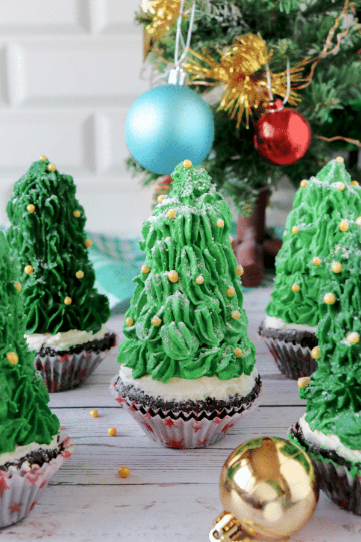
the christmas tree cupcake near <188, 321> breadth (millimeters):
57
lens-to-gold tinsel bow near <242, 74> distance (millimeters):
486
the christmas tree cupcake near <188, 321> length (millimeters):
133
